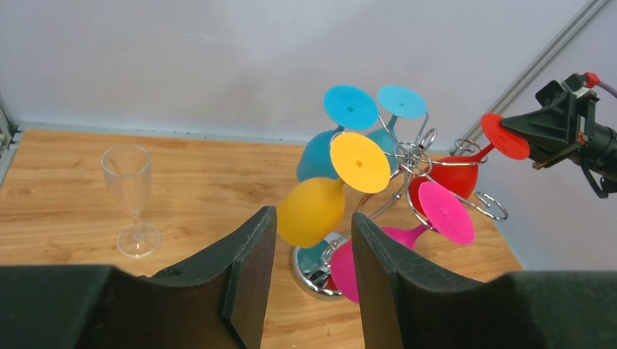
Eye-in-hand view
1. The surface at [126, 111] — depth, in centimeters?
Approx. 66.3cm
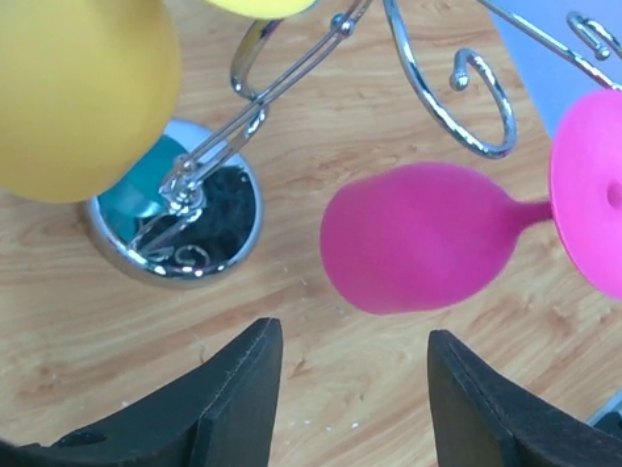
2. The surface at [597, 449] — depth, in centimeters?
Approx. 6.6cm
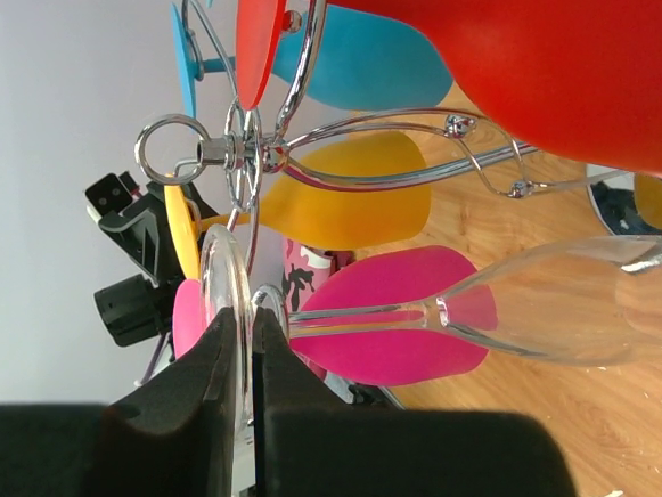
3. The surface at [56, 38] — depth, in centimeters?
Approx. 66.2cm
